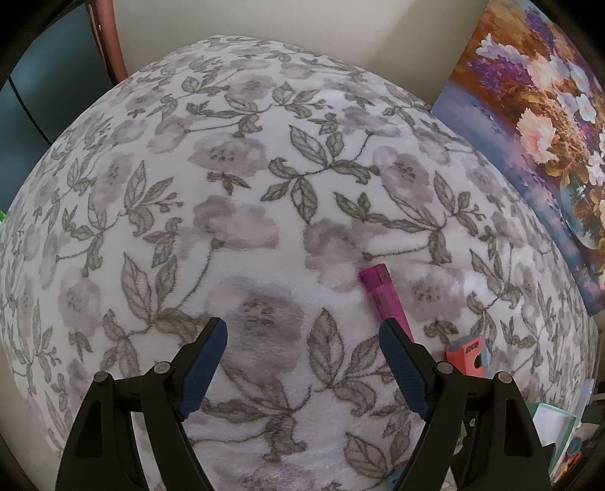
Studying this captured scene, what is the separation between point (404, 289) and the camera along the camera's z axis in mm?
161

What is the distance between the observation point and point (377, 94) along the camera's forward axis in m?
0.25

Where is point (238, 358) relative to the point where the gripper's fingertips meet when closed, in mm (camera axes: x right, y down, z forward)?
(-41, 29, 6)

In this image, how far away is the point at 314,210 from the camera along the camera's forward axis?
176mm

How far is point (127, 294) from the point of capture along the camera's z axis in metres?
0.14

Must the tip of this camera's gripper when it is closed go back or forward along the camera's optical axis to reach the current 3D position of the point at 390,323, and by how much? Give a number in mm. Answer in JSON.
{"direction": "back", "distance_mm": 28}

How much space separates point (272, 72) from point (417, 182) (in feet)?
0.81

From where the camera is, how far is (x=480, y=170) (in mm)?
224

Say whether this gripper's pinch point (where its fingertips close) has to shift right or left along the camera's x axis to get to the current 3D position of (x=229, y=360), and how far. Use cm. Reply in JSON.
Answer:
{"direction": "left", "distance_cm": 4.6}

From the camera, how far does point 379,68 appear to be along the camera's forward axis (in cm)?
28.9

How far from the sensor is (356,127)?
0.22 m

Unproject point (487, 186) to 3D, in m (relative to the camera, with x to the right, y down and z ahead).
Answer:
(0.239, -0.095, 0.216)

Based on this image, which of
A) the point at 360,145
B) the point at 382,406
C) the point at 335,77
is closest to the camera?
the point at 382,406

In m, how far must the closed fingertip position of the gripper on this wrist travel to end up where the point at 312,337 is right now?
0.02

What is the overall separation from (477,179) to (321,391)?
0.29 meters

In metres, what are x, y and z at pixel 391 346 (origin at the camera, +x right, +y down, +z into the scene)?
(0.041, 0.039, 0.095)

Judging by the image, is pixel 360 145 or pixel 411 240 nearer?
pixel 411 240

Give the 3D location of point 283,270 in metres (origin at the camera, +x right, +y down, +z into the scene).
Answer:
(-0.012, 0.008, 0.157)

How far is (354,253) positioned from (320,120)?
0.15 meters

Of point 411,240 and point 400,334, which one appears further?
point 411,240

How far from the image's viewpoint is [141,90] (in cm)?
22.5

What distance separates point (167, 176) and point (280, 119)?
0.13 metres

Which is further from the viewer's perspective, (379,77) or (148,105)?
(379,77)

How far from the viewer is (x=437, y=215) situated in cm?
18.9

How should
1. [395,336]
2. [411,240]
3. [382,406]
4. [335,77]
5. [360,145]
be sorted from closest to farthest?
[395,336]
[382,406]
[411,240]
[360,145]
[335,77]

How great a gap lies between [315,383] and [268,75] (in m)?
0.35

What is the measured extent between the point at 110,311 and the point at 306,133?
0.24m
